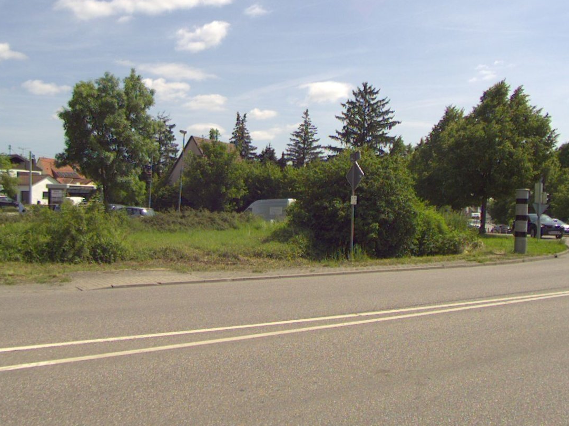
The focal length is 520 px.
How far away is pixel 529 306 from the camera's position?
29.5ft

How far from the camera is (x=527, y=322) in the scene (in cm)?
767

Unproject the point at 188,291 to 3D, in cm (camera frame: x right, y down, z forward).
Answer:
(-171, 135, 905)

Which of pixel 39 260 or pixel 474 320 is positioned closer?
pixel 474 320

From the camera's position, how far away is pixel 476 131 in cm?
3453

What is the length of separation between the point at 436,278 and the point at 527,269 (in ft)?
13.0

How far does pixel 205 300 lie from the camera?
8306 mm

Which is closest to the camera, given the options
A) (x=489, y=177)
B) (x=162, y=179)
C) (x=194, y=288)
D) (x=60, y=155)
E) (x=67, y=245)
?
(x=194, y=288)

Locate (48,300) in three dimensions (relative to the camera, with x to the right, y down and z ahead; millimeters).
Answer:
(-3676, 1318, 7673)

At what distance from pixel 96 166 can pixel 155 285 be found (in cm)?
1780

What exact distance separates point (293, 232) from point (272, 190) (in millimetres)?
29639

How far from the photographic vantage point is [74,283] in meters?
9.29

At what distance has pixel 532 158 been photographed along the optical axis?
36.0 metres

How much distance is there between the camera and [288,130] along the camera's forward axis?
74.1m

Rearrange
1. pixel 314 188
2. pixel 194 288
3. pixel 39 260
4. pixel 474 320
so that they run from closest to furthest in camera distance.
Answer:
pixel 474 320 → pixel 194 288 → pixel 39 260 → pixel 314 188

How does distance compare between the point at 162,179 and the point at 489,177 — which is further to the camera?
the point at 162,179

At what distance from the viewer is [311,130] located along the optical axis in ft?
241

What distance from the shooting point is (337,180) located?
2358cm

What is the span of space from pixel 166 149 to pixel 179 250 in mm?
54170

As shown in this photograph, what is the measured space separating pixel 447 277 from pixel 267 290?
4.84 m

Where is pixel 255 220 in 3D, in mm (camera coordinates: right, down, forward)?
(-1973, 475, 34741)

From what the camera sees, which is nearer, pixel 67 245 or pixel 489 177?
pixel 67 245

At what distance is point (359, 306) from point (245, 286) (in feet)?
7.93
